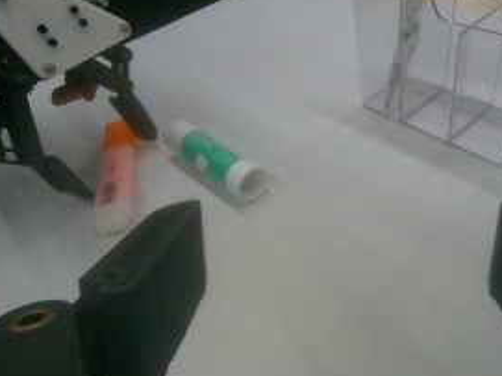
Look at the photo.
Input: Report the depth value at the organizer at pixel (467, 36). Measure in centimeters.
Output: 22
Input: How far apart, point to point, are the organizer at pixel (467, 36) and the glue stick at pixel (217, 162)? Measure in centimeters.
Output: 17
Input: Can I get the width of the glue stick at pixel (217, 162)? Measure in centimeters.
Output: 2
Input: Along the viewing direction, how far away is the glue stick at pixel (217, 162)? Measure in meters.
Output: 0.27
